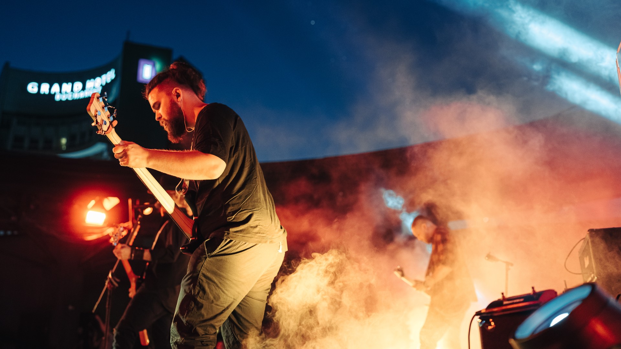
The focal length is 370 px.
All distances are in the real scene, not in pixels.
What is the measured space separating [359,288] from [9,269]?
1288 centimetres

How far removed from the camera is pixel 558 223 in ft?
19.9

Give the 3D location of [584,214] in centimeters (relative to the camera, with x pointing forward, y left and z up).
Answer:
(596, -439, -64)

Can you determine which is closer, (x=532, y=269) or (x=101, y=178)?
(x=532, y=269)

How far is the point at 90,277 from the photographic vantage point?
12.4 m

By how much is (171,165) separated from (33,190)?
8.10m

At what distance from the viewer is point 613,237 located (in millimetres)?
2590

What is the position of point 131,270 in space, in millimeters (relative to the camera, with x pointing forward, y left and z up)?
(4141, 1994, -1073)

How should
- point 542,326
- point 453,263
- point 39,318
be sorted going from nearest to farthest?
point 542,326 < point 453,263 < point 39,318

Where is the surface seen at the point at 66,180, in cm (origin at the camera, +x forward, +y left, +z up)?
(784, 514, -13)

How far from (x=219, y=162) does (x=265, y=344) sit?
127cm

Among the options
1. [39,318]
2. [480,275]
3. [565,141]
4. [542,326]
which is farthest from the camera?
[39,318]

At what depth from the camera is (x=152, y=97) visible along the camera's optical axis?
88.0 inches

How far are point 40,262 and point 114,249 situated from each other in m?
11.6

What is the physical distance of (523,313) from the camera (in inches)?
97.0

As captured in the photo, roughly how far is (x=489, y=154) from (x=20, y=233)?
45.5 feet

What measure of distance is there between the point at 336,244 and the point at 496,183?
2.91 metres

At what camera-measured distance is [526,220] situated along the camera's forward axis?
6.41 m

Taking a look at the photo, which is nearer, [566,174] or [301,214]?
[566,174]

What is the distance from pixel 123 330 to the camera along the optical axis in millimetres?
3244

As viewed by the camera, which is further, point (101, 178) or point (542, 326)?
point (101, 178)

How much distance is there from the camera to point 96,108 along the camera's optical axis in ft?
6.39

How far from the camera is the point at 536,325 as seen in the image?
4.87 ft
